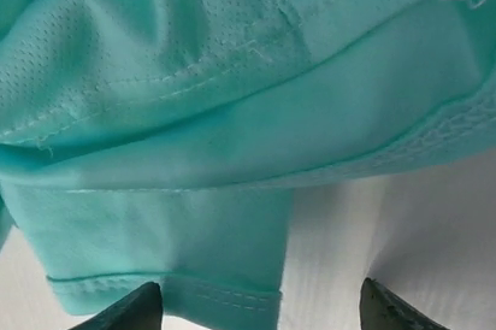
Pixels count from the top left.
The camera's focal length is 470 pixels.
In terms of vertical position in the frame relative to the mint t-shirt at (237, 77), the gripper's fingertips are further down.
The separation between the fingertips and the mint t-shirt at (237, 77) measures 3 in.
